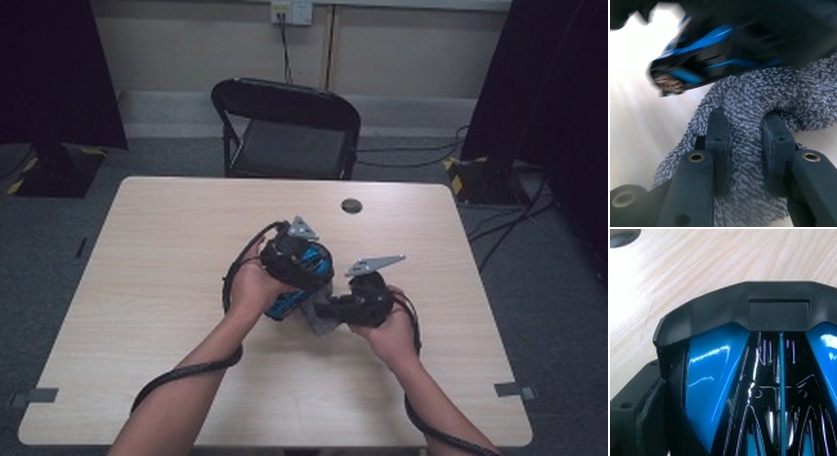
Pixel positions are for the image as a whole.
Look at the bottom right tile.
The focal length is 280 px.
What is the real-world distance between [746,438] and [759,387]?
0.014 metres

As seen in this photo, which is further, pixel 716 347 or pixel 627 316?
pixel 627 316

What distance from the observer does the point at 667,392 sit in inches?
3.12

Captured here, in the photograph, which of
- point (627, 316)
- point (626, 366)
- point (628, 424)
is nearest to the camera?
point (628, 424)

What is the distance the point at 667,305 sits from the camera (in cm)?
24.6

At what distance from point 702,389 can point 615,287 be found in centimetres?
21.5

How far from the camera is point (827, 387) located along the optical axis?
0.232ft

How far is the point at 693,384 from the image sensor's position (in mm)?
75

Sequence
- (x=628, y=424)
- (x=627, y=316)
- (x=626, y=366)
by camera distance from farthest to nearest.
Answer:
(x=627, y=316) > (x=626, y=366) > (x=628, y=424)

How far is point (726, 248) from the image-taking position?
11.20 inches

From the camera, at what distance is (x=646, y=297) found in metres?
0.252

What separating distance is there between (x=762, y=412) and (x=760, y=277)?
0.678 ft

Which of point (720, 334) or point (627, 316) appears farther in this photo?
point (627, 316)

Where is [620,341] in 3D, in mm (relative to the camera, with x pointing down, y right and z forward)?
(0, -81, 228)

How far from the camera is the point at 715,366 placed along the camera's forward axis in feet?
0.244

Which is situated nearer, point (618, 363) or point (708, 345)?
point (708, 345)

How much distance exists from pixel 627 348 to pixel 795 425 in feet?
0.592

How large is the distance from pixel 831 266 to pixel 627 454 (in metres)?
0.258

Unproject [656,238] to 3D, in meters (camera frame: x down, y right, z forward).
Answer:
(-0.106, -0.067, 0.296)

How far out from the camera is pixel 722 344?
74 mm

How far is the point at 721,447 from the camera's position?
0.238 ft

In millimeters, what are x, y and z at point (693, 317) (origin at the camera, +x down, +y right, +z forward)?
(-7, -8, 76)
